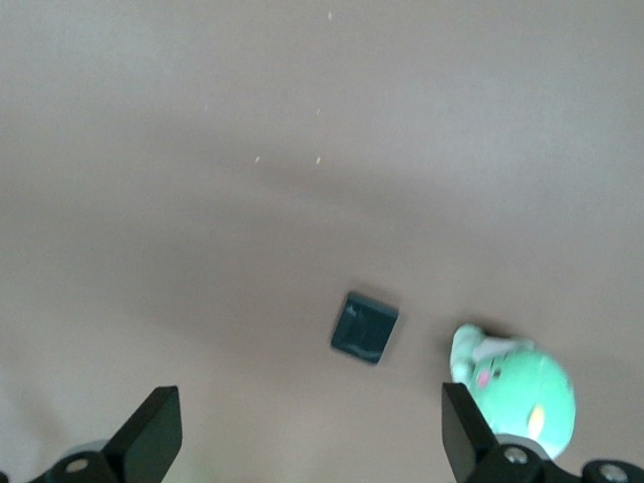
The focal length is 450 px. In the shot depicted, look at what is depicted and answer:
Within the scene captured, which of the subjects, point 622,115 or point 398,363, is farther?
point 398,363

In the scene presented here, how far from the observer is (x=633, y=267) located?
52.1 centimetres

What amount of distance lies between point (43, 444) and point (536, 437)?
79.4 centimetres

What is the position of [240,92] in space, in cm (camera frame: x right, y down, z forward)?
(-10.7, -19.7, 58.8)

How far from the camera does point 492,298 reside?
0.567 m

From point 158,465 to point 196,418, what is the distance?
0.624 metres

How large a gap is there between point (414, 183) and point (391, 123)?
81 mm

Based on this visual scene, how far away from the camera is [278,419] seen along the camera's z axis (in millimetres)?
672

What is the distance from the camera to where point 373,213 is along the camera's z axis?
1.904 feet

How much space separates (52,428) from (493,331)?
2.417 ft

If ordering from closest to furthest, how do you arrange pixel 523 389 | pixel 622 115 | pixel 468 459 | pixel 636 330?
pixel 468 459 < pixel 523 389 < pixel 622 115 < pixel 636 330

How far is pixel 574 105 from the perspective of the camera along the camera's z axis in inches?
19.73

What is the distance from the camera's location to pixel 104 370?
0.726 metres

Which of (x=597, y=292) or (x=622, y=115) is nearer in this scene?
(x=622, y=115)

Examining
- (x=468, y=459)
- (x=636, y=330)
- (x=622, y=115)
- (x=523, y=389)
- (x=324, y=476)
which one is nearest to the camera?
(x=468, y=459)

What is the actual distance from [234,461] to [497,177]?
1.888 ft

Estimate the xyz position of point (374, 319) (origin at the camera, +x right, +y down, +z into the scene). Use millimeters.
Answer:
(71, 105, 602)

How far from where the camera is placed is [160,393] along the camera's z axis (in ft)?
0.485

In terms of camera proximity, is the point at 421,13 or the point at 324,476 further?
the point at 324,476

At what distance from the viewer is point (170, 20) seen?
590 mm

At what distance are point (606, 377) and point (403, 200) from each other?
34.5 cm

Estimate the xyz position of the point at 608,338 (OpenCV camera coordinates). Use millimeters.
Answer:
(361, 122, 543)

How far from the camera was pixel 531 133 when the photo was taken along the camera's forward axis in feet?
1.699
